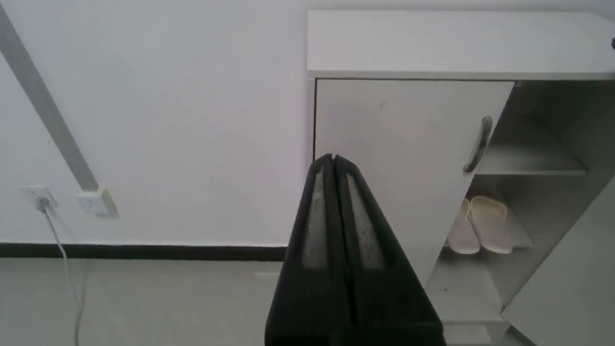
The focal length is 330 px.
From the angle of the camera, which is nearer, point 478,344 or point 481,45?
point 481,45

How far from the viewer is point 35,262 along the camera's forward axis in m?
1.099

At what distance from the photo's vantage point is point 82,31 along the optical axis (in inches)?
25.54

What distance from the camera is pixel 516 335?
3.108ft

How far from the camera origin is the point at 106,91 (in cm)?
72.8

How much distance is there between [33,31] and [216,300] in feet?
2.619

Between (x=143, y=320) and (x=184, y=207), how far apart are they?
35.5cm

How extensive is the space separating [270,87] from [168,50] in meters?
0.215

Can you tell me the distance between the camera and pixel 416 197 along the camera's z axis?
1.759ft

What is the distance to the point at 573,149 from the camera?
63.4 centimetres

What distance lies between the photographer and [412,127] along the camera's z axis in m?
0.448

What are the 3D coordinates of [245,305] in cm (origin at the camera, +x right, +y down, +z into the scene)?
(-18.8, 40.1, 99.6)

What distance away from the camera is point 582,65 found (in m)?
0.416

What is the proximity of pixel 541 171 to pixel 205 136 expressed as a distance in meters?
0.703

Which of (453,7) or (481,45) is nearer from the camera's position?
(481,45)

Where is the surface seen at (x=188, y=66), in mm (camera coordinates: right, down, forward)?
(-247, -219, 694)

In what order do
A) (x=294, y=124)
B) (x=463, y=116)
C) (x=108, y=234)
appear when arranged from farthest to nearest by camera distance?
(x=108, y=234) → (x=294, y=124) → (x=463, y=116)

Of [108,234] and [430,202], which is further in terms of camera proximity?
[108,234]

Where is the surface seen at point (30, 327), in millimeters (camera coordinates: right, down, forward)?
(-807, 448, 949)

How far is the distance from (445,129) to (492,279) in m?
0.653

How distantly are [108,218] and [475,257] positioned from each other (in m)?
1.090

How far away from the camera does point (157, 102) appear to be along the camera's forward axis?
0.745 meters

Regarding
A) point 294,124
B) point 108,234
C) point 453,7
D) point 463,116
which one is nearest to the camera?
point 463,116
